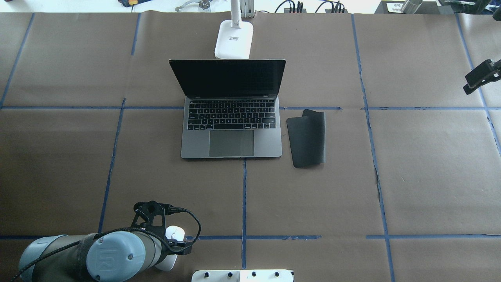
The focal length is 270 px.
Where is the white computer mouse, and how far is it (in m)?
(172, 232), 0.739 m
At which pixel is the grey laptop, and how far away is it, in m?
(231, 109), 0.890 m
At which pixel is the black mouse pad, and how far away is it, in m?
(307, 131), 0.862 m
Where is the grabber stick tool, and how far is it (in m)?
(204, 4), 1.168 m
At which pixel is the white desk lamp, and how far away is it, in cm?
(233, 40), 96.9 cm
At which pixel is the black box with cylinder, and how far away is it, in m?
(407, 6), 1.078 m
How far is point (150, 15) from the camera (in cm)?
102.0
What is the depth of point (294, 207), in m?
0.787
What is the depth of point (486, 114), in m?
0.896
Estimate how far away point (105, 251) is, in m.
0.420
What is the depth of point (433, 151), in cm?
85.1
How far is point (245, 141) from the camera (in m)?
0.850
